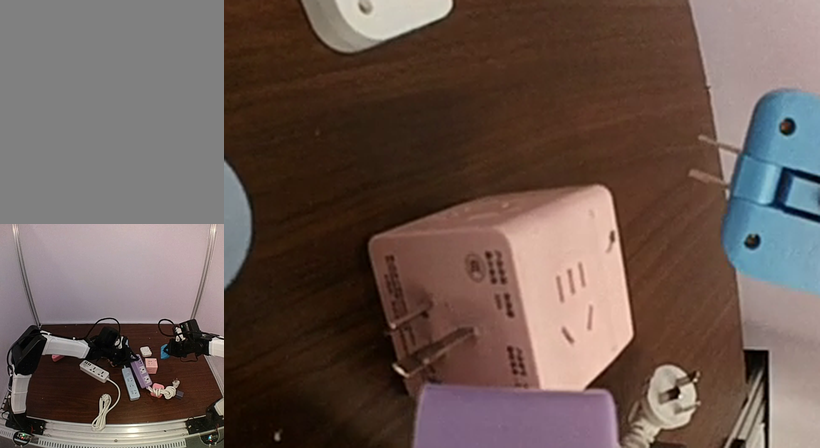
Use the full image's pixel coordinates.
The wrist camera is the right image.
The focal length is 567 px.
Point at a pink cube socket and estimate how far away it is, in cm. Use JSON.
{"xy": [517, 287], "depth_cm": 14.7}
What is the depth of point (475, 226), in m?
0.151
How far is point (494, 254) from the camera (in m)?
0.148
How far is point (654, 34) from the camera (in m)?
0.380
